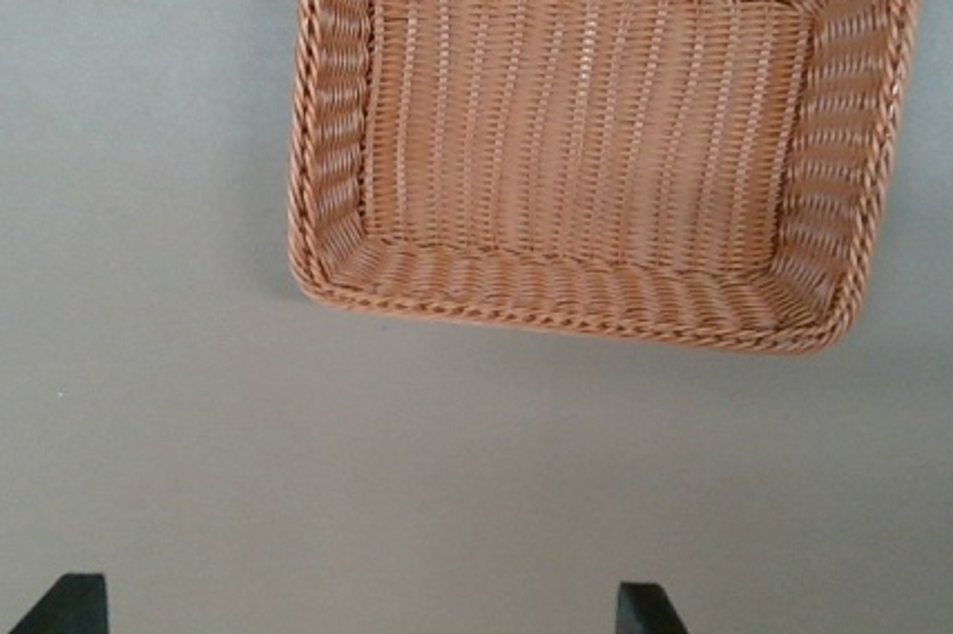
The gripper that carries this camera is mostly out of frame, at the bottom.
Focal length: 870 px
Q: Aligning with the brown basket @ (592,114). Lateral correction? Vertical correction? Measure in millimetres.
A: 122 to the right, 147 up
Q: how much further forward from fingertips to the brown basket
Measure in millimetres. Digits only.
A: 406
